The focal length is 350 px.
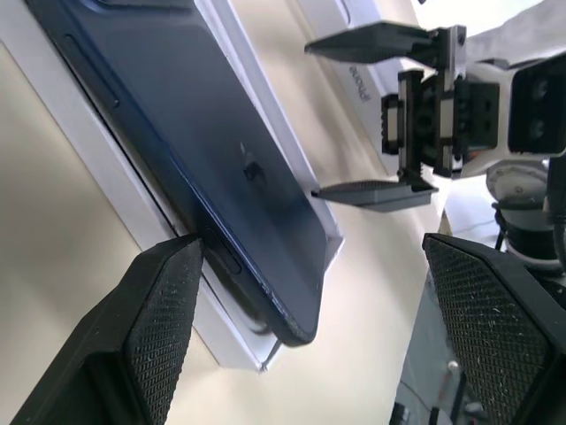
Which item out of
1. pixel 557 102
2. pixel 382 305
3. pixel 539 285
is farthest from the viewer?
pixel 382 305

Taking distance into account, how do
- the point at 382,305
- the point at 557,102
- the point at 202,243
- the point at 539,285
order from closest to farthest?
the point at 539,285, the point at 202,243, the point at 557,102, the point at 382,305

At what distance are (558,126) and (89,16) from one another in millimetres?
176

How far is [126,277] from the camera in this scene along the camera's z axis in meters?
0.07

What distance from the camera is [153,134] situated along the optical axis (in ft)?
0.29

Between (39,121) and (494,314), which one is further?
(39,121)

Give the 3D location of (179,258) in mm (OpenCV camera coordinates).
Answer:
(-24, 10, 80)

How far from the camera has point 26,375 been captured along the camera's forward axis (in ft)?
0.32

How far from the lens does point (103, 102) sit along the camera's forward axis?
0.288 ft

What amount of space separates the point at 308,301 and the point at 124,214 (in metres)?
0.08

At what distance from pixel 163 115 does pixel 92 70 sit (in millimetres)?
19

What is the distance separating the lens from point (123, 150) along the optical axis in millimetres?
98

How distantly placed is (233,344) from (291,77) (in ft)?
0.65

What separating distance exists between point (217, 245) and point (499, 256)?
2.82 inches

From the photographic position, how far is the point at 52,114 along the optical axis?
0.358 ft

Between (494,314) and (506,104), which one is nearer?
(494,314)

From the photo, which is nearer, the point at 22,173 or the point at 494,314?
the point at 494,314

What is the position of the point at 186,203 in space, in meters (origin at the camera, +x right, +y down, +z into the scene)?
(-0.027, -0.003, 0.097)

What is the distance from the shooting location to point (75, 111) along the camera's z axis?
0.324ft

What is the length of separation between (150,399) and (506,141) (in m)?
0.19

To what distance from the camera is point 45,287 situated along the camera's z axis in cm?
10.3

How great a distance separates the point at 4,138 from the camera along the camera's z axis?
0.332 ft

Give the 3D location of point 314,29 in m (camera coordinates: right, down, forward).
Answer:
(0.027, -0.163, 0.304)
